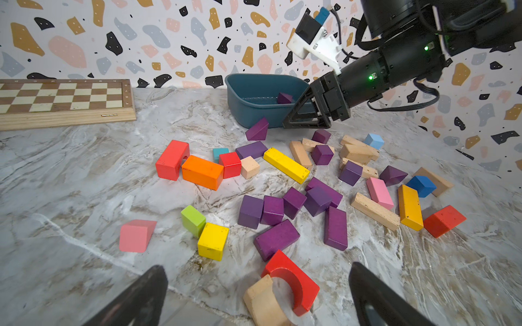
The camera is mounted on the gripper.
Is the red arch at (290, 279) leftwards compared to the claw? no
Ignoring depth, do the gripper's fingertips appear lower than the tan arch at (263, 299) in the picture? No.
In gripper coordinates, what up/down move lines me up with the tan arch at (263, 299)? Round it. The up/down offset of the tan arch at (263, 299) from the tool axis, in the gripper frame, is 11 cm down.
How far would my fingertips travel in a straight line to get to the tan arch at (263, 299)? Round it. 12 cm away.
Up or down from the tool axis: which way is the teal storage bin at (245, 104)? Move the gripper up.
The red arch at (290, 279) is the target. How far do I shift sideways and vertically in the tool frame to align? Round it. In the gripper's frame, pointing the fingers straight at the red arch at (290, 279) calls for a shift of 4 cm to the right and 11 cm down.
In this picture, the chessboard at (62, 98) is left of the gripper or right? Left, as far as I can tell.
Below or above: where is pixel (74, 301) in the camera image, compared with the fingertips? Pixel (74, 301) appears below the fingertips in the camera image.
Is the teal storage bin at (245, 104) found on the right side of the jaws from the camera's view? no
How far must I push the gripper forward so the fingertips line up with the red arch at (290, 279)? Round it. About 7 cm.
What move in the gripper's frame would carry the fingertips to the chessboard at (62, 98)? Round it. It's 35 cm to the left, 5 cm up and 28 cm forward in the gripper's frame.
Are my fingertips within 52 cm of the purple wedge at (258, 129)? yes
